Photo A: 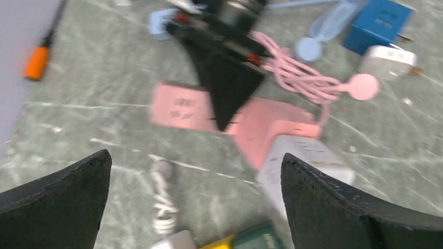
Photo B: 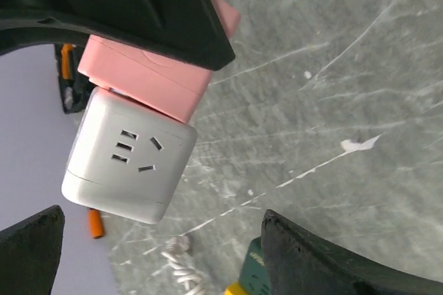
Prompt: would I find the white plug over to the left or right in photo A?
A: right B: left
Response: A

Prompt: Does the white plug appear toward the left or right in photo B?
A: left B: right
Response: A

